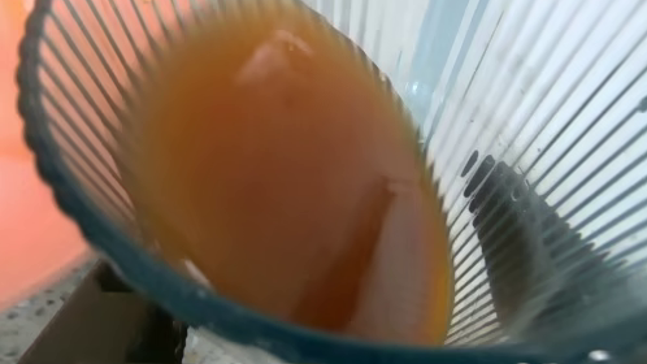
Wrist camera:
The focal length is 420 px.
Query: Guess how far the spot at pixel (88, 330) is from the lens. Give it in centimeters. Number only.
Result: 7.1
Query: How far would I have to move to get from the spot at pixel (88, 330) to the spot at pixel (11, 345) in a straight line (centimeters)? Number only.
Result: 9.6
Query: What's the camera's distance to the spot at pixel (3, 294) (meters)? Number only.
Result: 0.080
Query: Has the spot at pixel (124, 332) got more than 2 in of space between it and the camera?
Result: Yes.
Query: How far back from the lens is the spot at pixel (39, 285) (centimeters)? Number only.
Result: 8.4
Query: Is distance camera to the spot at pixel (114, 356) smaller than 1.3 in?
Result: No.
